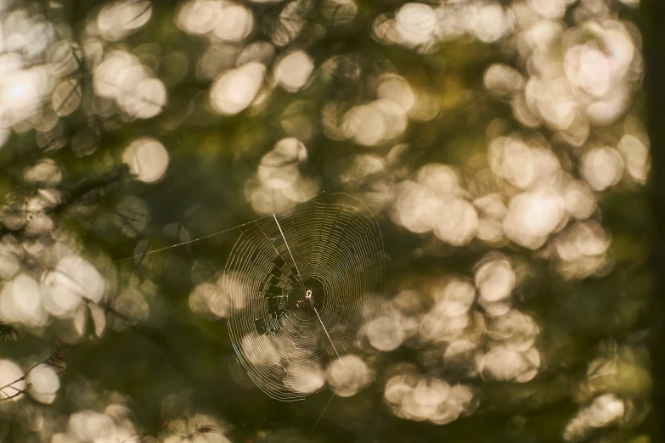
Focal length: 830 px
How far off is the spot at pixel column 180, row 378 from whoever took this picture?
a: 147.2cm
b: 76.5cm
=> b
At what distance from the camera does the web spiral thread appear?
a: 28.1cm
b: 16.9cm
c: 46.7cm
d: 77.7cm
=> d
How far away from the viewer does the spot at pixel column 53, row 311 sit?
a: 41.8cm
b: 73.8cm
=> b
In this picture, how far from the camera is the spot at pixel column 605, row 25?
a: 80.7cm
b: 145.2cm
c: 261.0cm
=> a
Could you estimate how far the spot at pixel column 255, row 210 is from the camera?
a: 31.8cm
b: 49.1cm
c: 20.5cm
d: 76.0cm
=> d
